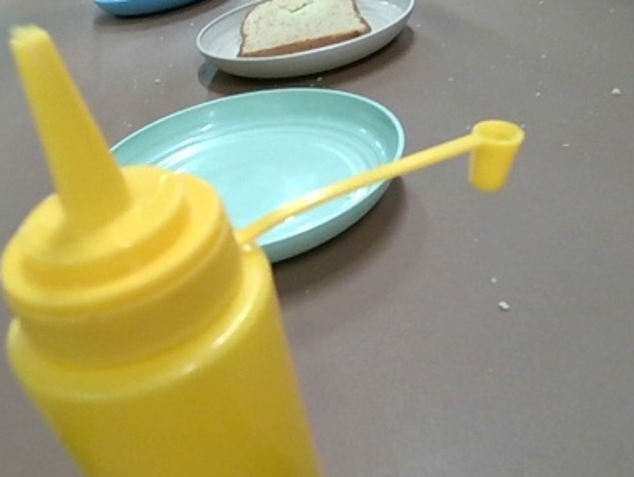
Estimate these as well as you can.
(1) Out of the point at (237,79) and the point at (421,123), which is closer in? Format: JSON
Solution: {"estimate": "point at (421,123)"}
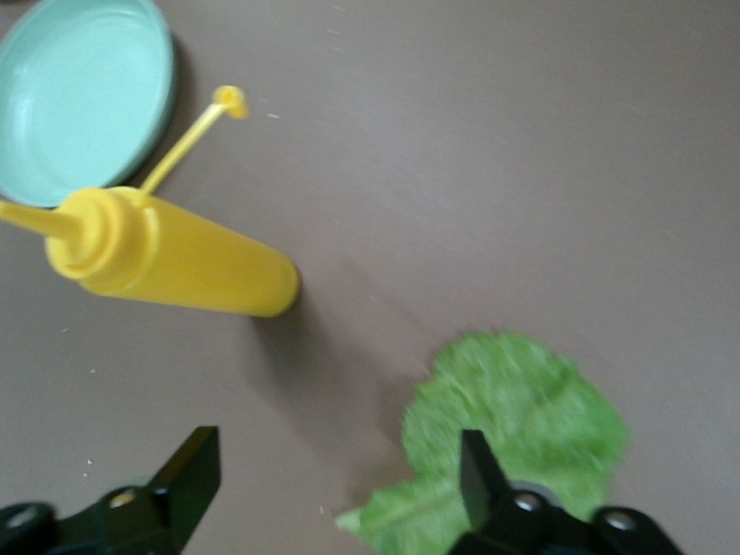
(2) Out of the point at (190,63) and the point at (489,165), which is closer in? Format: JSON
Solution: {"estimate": "point at (489,165)"}
